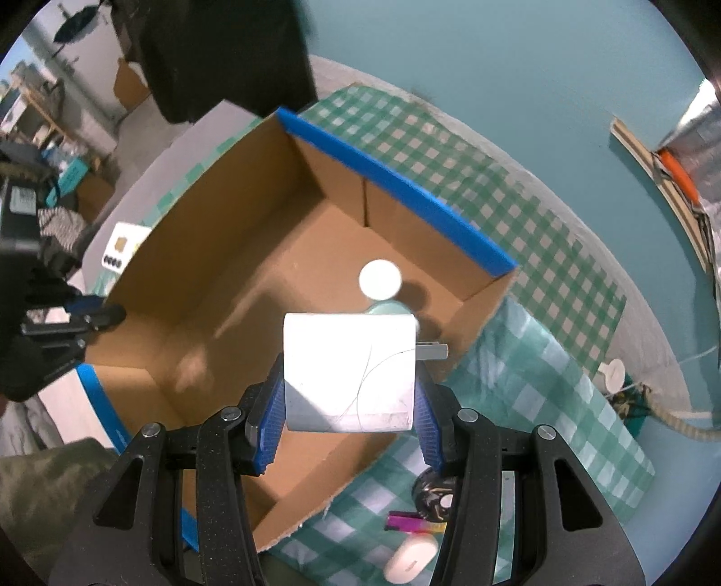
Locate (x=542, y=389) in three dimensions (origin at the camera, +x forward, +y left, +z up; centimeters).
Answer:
(22.3, -19.9, -10.1)

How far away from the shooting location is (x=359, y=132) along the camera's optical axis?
2.396ft

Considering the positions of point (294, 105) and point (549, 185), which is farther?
point (294, 105)

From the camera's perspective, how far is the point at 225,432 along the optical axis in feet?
0.219

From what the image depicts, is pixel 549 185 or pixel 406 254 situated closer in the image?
pixel 406 254

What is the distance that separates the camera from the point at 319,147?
0.658 feet

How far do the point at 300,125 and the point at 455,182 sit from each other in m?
0.568

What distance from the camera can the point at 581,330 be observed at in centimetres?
52.9

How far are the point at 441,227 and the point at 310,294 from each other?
0.467ft

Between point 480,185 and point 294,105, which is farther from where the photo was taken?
point 294,105

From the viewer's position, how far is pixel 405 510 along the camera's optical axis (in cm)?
20.7

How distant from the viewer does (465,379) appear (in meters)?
0.235

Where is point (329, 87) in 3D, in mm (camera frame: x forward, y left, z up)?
(909, 82, 834)

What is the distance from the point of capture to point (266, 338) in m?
0.259

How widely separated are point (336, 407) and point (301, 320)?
3.7cm

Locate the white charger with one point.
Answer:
(349, 370)

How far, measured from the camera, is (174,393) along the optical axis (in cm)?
25.0

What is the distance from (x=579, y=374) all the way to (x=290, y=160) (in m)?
0.388
